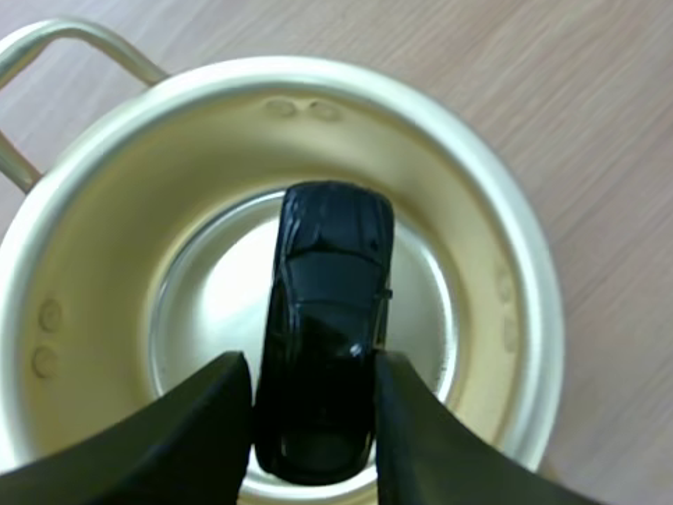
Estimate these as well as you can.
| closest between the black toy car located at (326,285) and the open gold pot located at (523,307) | the black toy car |
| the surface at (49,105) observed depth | 25 centimetres |
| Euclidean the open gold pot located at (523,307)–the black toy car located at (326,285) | 6 centimetres |
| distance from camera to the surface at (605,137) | 23 centimetres |
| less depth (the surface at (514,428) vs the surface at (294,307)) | the surface at (294,307) |
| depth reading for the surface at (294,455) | 11 centimetres |
